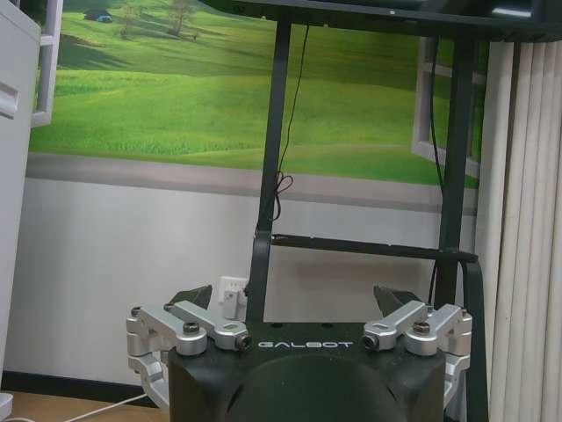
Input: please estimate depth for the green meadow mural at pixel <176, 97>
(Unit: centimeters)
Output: That's 110cm.
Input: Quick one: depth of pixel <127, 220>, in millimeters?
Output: About 1101mm from the camera.
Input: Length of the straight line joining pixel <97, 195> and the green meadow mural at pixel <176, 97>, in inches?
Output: My estimate is 16in.
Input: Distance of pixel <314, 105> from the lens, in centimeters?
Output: 108cm or so.
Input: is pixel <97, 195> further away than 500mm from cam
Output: yes
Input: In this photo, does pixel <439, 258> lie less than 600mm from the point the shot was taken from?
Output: no
